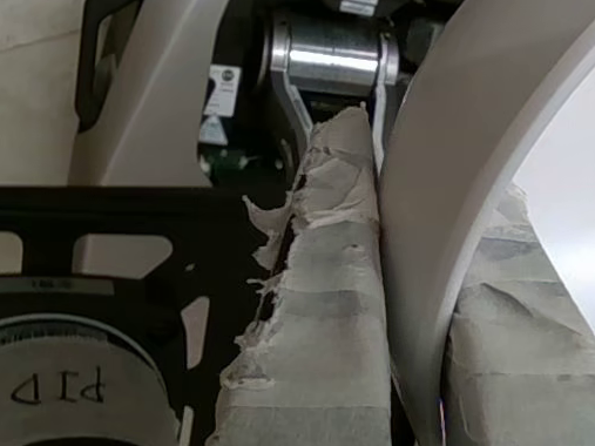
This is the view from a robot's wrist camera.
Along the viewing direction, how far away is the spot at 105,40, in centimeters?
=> Roughly 84.6 centimeters.
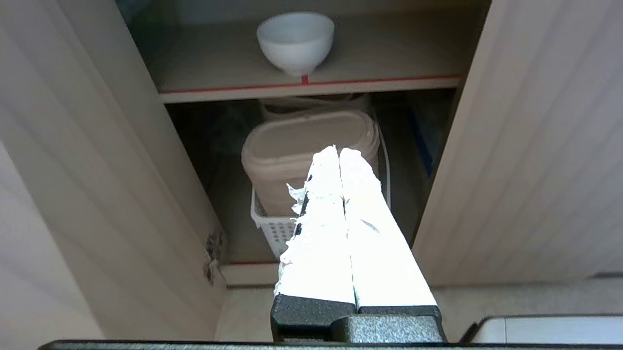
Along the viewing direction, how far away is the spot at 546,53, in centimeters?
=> Roughly 30.9 centimeters.
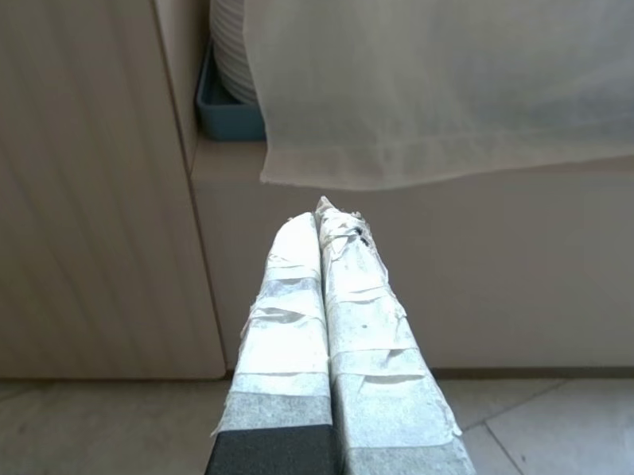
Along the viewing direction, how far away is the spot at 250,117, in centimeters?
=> Roughly 51.2 centimeters.
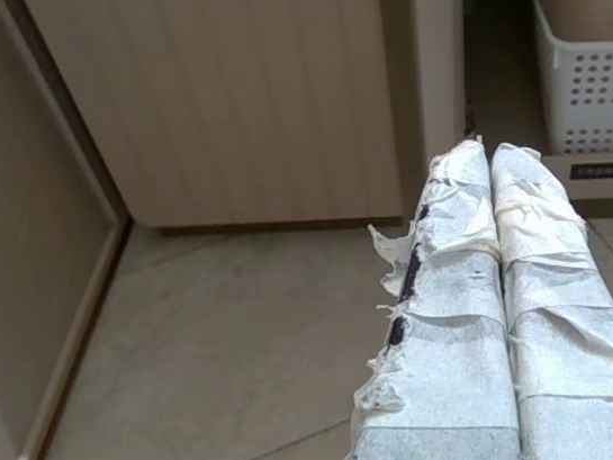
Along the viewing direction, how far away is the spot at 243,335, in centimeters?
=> Roughly 94.2 centimeters.
